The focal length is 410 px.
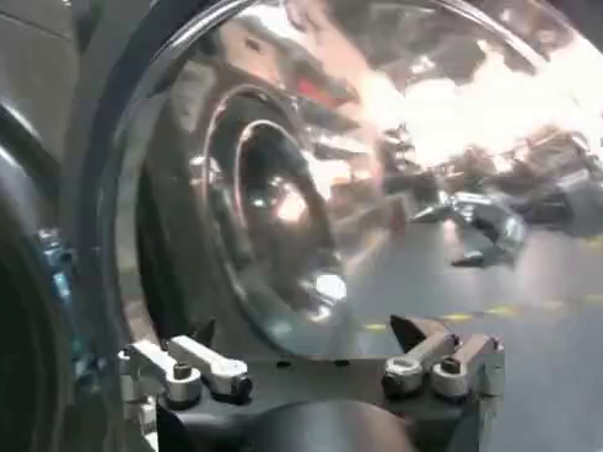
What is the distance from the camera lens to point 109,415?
387mm

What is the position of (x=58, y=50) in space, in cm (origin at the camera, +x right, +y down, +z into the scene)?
(-26.7, -19.2, 43.5)

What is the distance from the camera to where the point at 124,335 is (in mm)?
395

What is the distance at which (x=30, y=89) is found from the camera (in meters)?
0.394

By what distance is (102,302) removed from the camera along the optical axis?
38.9 cm

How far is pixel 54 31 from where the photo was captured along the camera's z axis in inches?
17.07

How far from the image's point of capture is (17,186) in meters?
0.355

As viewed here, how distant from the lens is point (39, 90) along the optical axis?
1.326 feet

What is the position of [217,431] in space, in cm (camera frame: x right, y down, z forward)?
(-2.5, 6.1, 11.8)

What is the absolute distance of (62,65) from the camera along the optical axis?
0.437m

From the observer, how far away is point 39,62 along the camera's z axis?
1.347 ft

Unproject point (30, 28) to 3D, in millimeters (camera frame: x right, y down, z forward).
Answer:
(-279, -202, 406)
